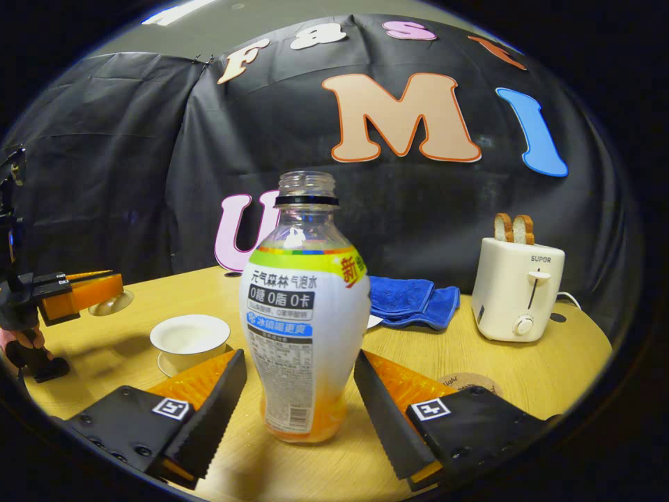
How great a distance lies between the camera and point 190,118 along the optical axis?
72.2cm

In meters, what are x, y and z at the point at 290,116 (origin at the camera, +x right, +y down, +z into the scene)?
(-0.129, -0.519, 0.628)

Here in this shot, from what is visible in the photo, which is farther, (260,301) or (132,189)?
(132,189)

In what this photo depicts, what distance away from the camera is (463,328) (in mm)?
324

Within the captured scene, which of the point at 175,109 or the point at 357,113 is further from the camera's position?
the point at 175,109

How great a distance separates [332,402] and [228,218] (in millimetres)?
807

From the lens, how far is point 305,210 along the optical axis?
0.334 feet

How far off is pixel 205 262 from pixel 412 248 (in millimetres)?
785

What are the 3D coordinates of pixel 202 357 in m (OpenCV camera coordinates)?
(-0.114, 0.108, 0.153)

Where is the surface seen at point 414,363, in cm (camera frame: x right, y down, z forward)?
(10.5, 15.6, 23.6)

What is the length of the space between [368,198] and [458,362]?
51.3 centimetres

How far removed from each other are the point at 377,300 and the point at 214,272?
54.4 centimetres

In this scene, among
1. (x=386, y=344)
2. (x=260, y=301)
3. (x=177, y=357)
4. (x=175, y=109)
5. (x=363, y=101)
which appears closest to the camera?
(x=260, y=301)

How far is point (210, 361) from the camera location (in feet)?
0.361

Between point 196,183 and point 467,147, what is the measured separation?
3.193 feet

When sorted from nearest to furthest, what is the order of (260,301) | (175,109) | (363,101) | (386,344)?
(260,301) → (386,344) → (363,101) → (175,109)

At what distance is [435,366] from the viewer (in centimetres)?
22.6

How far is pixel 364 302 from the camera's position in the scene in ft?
0.335

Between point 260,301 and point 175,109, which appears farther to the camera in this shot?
point 175,109

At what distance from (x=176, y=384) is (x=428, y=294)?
46.5cm

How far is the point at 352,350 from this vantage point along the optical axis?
0.339ft

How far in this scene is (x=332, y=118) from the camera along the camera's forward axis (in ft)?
1.907

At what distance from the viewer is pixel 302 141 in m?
0.644
